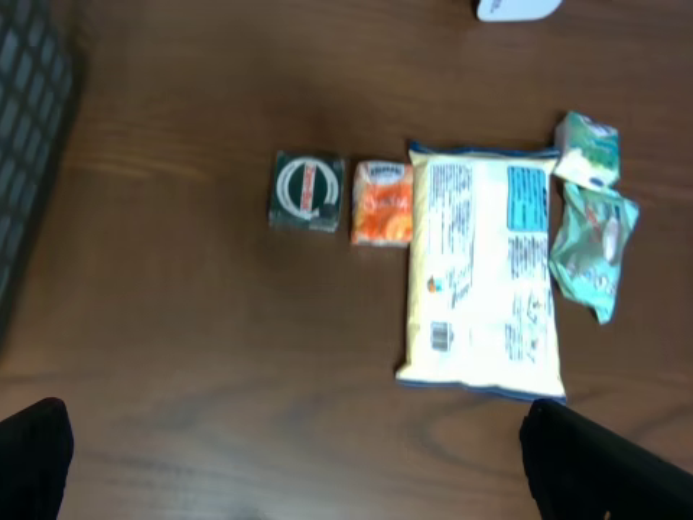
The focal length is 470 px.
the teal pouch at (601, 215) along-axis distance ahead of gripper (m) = 0.325
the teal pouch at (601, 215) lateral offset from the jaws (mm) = 279 to the right
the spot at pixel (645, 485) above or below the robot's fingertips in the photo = below
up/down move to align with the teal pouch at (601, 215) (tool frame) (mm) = 76 down
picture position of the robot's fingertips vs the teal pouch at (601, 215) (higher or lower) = lower
